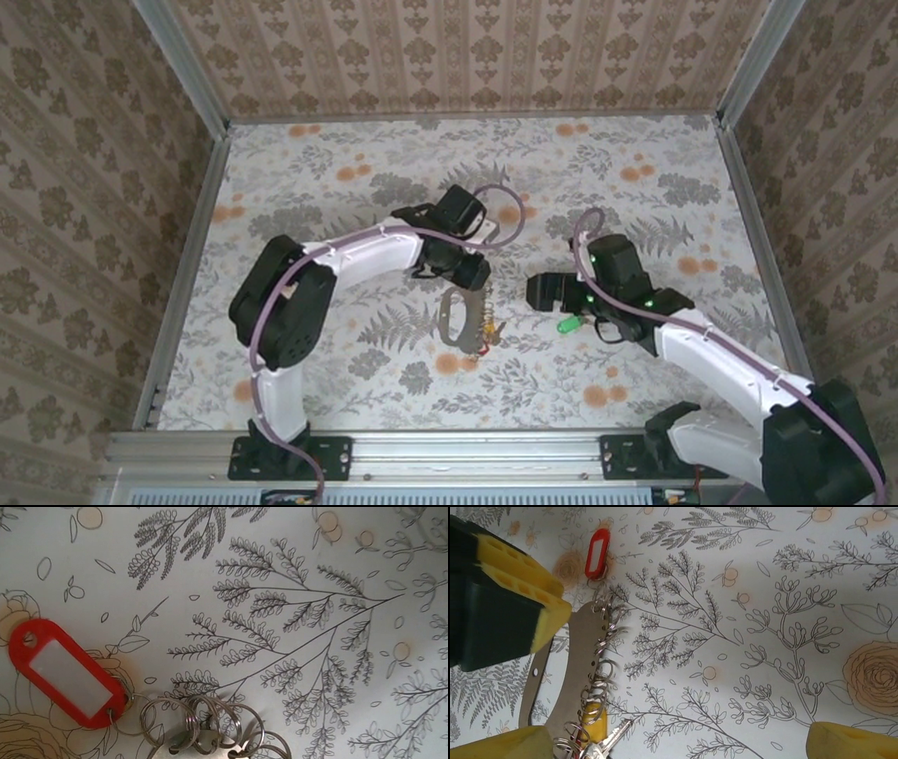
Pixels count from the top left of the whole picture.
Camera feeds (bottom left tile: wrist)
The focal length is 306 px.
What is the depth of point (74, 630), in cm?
11.5
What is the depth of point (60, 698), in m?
0.113
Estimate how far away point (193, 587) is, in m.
0.123
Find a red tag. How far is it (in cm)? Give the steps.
Location: (69, 673)
Opposite edges: (15, 627), (117, 719)
Span in the image = √((117 − 15)² + (719 − 627)²) = 137 px
Actual span ≈ 5.0 cm
Depth = focal length × actual span ÷ span in the image = 306 × 5.0 ÷ 137 = 11.2 cm
